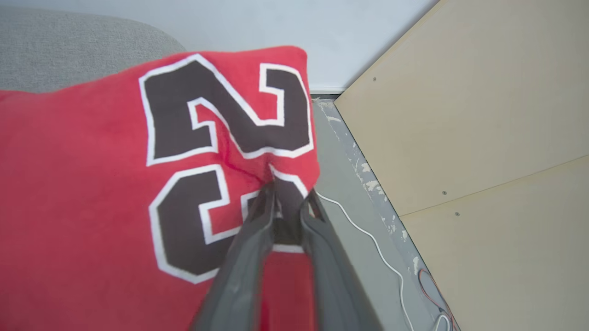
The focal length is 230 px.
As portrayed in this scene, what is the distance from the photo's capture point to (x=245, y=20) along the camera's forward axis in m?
0.48

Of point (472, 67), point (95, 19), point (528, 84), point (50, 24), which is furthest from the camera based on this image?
point (472, 67)

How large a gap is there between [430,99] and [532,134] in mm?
248

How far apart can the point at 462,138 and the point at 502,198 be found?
0.592ft

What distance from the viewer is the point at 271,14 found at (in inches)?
19.23

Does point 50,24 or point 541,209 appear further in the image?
point 541,209

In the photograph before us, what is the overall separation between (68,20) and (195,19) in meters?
0.26

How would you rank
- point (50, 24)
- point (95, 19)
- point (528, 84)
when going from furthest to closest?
point (528, 84)
point (95, 19)
point (50, 24)

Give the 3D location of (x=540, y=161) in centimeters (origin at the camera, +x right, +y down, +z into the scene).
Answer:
(54.5, -4.5, 47.3)

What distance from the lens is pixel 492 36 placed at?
498mm

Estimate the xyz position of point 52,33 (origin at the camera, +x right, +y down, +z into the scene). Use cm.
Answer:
(-24.1, -14.8, 20.7)

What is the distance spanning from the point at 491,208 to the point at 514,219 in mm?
53

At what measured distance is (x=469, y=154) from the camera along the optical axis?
58.2cm

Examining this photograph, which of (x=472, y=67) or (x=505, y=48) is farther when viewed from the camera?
(x=472, y=67)

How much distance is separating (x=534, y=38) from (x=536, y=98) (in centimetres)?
12.5

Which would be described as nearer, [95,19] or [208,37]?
[95,19]

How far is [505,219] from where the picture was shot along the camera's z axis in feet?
1.80

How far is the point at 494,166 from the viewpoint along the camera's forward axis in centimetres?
54.6

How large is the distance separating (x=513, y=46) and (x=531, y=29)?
0.133 feet

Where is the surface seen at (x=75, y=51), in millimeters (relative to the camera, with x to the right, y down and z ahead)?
(-218, -130, 212)

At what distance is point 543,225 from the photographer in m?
0.49

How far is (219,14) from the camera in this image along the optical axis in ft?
1.45

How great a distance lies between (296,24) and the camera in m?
0.54
